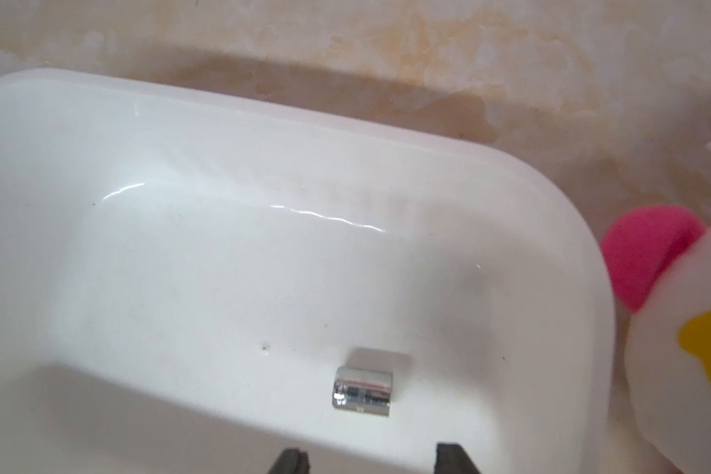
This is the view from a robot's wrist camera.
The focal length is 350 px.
The socket: how long?
Answer: 2.6 centimeters.
If I'm looking through this camera, how far away is the storage box?
Answer: 16.0 centimeters.
Compute the depth of the socket in camera coordinates.
Answer: 15.7 centimeters.
